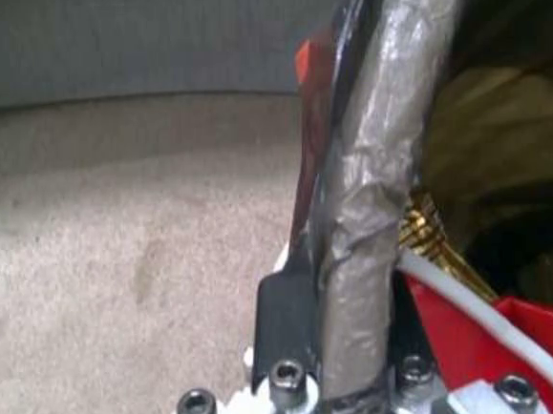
Input: Range to the spot at pixel 252,141 (millimeters)?
Output: 652mm
Input: Which of the spot at pixel 240,26 and the spot at pixel 111,251 is at the front, depth-wise?
Output: the spot at pixel 111,251
Input: Say the depth of the spot at pixel 81,280. (in millimeters)
Output: 524mm
